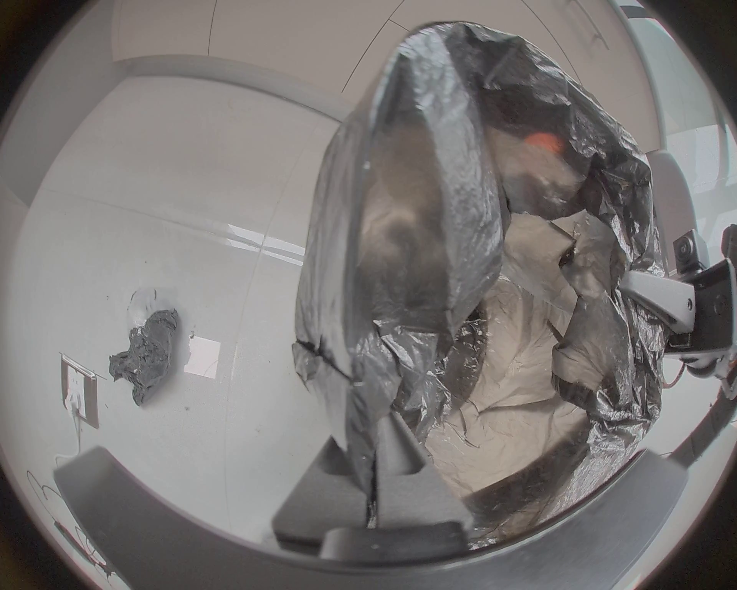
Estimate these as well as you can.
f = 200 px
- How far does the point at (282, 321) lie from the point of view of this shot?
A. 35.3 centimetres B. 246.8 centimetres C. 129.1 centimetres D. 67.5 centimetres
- A. 35.3 centimetres
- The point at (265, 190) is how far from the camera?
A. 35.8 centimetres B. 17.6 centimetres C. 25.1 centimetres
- A. 35.8 centimetres
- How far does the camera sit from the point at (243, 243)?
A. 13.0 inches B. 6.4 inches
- A. 13.0 inches
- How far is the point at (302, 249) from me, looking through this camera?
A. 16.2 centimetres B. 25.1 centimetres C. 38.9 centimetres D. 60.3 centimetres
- C. 38.9 centimetres
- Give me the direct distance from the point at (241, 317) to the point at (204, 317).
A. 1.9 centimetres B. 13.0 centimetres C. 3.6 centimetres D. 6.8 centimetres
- D. 6.8 centimetres
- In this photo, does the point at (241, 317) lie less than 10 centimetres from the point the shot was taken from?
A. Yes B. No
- B. No
